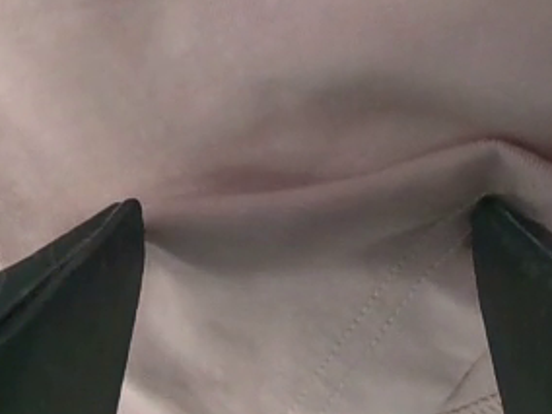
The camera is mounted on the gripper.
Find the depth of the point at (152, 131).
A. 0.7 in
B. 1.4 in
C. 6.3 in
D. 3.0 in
C. 6.3 in
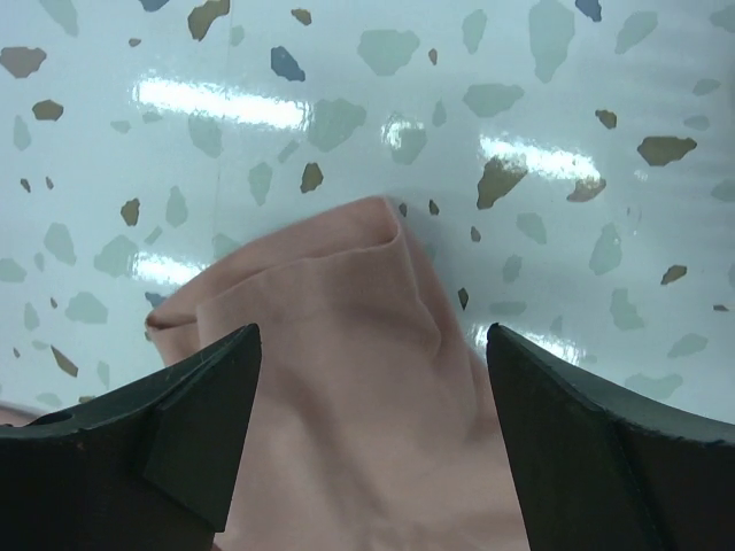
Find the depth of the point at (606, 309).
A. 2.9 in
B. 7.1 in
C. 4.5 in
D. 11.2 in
B. 7.1 in
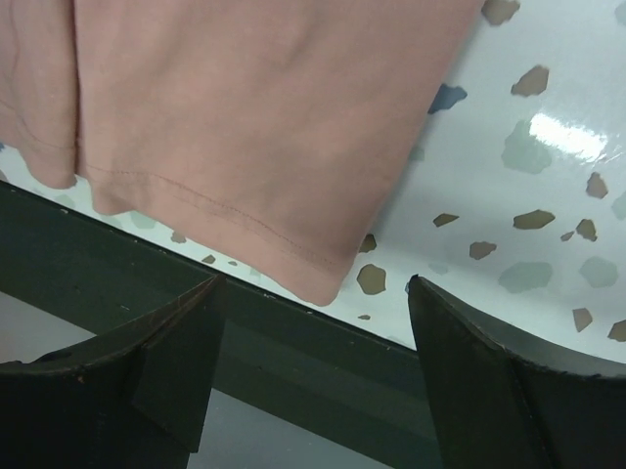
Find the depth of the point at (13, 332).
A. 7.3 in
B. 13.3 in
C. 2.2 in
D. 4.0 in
B. 13.3 in
